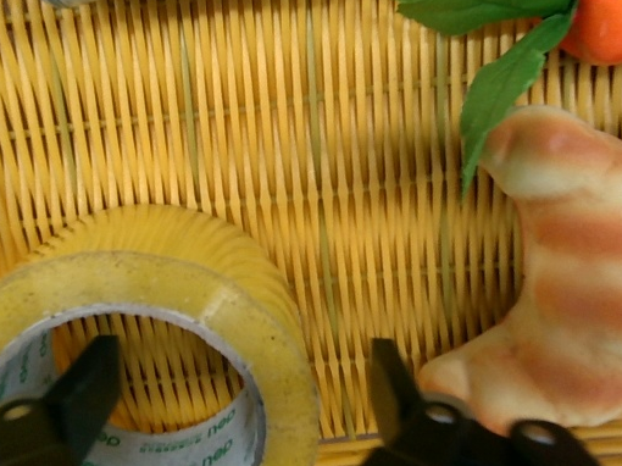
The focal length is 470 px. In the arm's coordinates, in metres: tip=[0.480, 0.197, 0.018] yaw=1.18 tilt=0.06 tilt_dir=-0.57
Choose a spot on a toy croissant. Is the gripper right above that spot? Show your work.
Toy croissant: pixel (582, 276)
Spot straight below the gripper: (248, 353)
Error right in the picture ~ 0.103 m
Error up in the picture ~ 0.033 m
Picture right, in the arm's axes = (cos(yaw), sin(yaw)) = (cos(1.18), sin(1.18)) = (0.381, 0.925)
Picture up, in the arm's axes = (-sin(yaw), cos(yaw)) = (-0.925, 0.381)
Move = error right * picture right + error up * picture up = 0.103 * (0.381, 0.925) + 0.033 * (-0.925, 0.381) = (0.009, 0.108) m
Goal = tip + move = (0.480, 0.197) + (0.009, 0.108) = (0.489, 0.305) m
Distance to move = sqrt(0.009**2 + 0.108**2) = 0.108 m
Lined up (within 0.02 m)? 0.108 >= 0.02, so no
